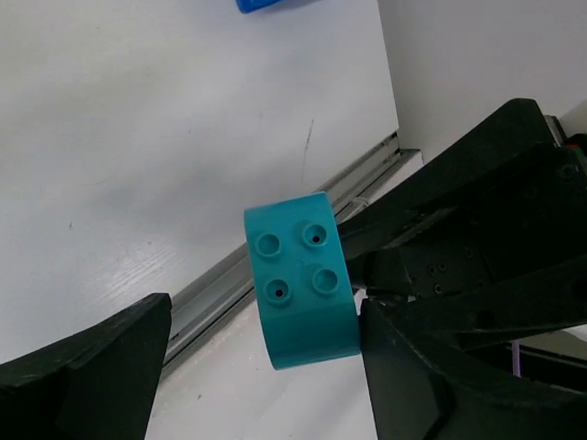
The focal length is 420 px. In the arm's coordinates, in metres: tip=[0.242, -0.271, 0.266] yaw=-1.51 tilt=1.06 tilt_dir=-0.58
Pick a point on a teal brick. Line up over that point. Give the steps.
Teal brick: at (298, 278)
Spot straight below the gripper: (261, 305)
Gap right in the image ≈ 0.003 m
Gap up in the image ≈ 0.011 m
Image right, in the arm's axes = (cos(yaw), sin(yaw)) = (cos(-1.51), sin(-1.51)) = (0.061, -0.998)
Image up, in the arm's axes = (-sin(yaw), cos(yaw)) = (0.998, 0.061)
Move = gap right * image right + gap up * image up = 0.003 * (0.061, -0.998) + 0.011 * (0.998, 0.061) = (0.011, -0.002) m
New position = tip + move = (0.242, -0.271) + (0.011, -0.002) = (0.253, -0.273) m
Distance to move = sqrt(0.011^2 + (-0.002)^2) = 0.011 m
Lined up already (within 0.02 m)? 0.011 < 0.02, so yes
